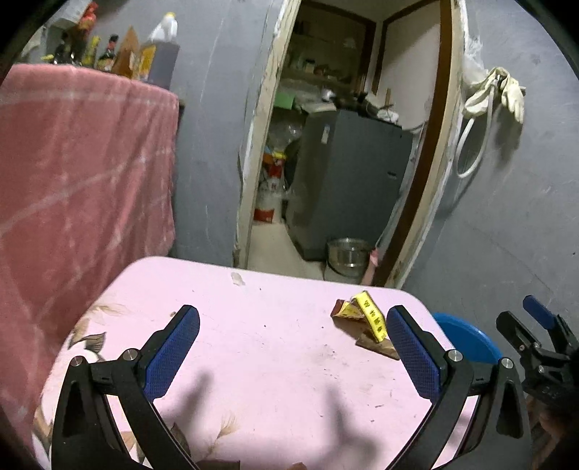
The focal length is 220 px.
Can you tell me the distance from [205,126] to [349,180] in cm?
75.9

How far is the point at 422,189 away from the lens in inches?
31.63

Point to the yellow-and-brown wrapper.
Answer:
(366, 320)

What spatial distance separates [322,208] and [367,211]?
269 mm

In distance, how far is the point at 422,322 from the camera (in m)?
0.27

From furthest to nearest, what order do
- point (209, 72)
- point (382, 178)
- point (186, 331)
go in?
point (382, 178), point (209, 72), point (186, 331)

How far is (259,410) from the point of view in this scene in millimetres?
136

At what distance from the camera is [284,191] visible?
1.61m

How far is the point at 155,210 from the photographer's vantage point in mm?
419

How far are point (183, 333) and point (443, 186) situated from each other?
3.220 ft

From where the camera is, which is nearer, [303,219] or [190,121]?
[190,121]

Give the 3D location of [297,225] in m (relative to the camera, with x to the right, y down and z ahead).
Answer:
(0.046, -0.115, 1.376)

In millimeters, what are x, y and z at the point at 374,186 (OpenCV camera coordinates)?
(456, -309, 1111)

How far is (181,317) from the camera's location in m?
0.09

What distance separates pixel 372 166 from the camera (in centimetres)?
105.3

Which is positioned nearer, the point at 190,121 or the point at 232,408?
the point at 232,408

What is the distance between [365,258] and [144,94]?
1.05m

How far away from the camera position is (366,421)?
0.14 meters

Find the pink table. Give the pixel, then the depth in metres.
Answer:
[253,325], 0.218 metres
